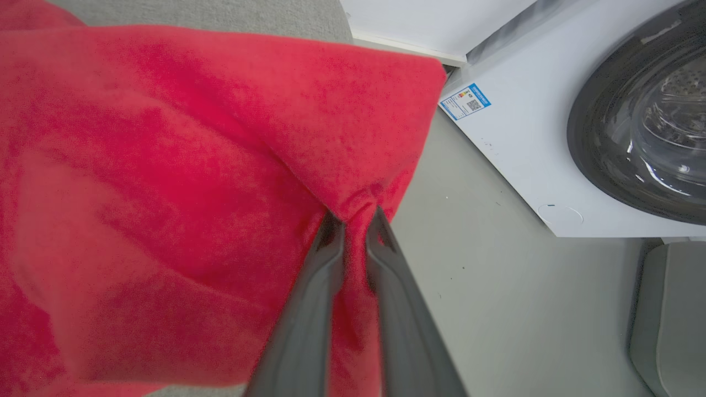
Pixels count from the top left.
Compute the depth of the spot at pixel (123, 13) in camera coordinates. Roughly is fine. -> 15 centimetres.
